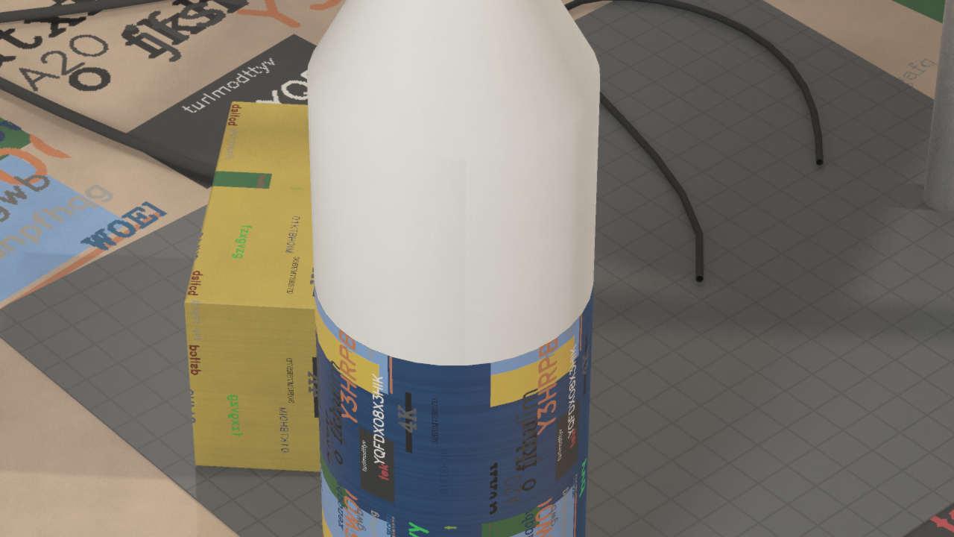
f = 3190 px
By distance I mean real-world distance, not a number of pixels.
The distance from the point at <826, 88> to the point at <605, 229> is 13.9 cm.
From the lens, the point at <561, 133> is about 93.4 cm away.
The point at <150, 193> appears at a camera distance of 129.9 cm.
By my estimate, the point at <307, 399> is 114.2 cm from the camera.
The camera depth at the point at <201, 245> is 114.4 cm.
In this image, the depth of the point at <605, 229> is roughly 128.0 cm.
